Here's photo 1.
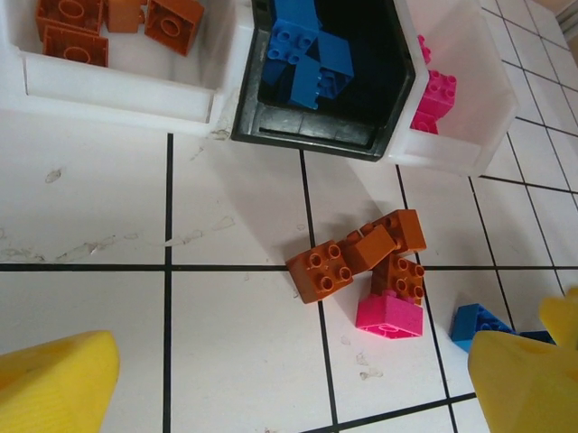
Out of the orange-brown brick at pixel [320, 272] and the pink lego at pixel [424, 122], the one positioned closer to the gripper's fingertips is the orange-brown brick.
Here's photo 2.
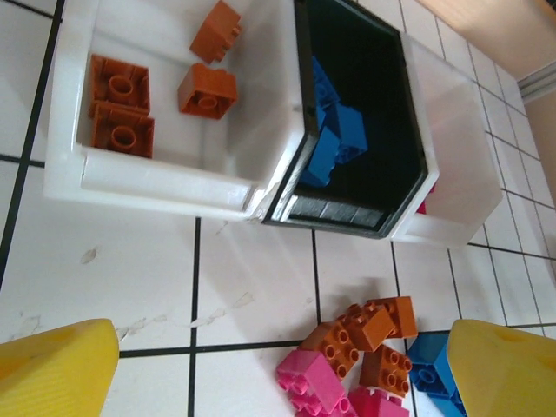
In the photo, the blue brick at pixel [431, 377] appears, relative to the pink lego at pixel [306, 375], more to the right.
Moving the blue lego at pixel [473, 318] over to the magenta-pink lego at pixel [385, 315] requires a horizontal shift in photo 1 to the left.
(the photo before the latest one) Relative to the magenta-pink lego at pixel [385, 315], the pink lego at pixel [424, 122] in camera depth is farther.
